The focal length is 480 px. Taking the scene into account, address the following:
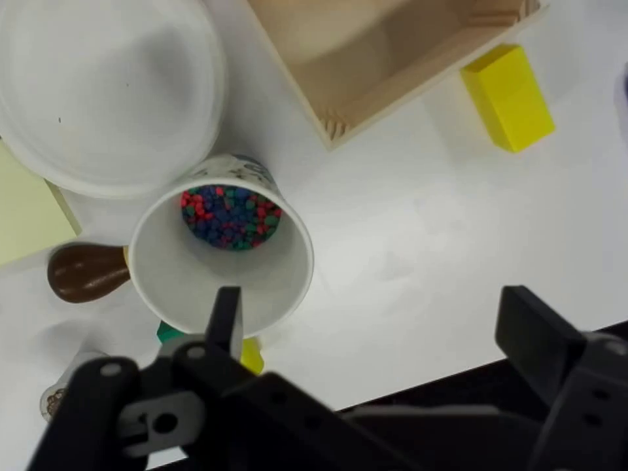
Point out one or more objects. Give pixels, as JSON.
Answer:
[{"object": "green notched block", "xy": [169, 332]}, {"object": "yellow rounded block", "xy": [252, 357]}]

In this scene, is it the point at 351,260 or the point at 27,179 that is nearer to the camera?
the point at 27,179

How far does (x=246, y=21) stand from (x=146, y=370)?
234mm

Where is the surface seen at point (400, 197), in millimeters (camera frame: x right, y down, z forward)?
(60, -26, 341)

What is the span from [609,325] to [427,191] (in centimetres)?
20.3

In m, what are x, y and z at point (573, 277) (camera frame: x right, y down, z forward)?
(0.199, 0.033, 0.384)

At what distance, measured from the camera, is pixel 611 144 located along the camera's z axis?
1.122 ft

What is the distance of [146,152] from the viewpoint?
0.987 ft

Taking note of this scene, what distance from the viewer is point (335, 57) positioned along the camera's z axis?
29.5 centimetres

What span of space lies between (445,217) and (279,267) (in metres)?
0.144

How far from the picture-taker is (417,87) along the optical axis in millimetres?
247

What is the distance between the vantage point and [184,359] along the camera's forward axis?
0.110 metres

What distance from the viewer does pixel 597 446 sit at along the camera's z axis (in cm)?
7.8

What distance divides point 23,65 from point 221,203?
0.142 m

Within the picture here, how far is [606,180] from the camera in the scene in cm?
35.3

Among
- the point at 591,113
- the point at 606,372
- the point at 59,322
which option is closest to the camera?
the point at 606,372

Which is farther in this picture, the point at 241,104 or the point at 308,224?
the point at 308,224

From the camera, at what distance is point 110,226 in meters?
0.326
